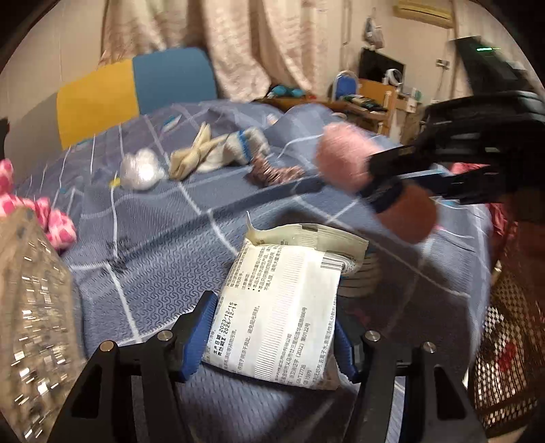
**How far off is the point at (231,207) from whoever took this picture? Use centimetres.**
21.6 cm.

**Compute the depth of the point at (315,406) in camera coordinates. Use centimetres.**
9.1 cm.

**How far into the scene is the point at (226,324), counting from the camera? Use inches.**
4.0 in.

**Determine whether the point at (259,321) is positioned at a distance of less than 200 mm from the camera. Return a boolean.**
True

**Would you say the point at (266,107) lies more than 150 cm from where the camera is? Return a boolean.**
False

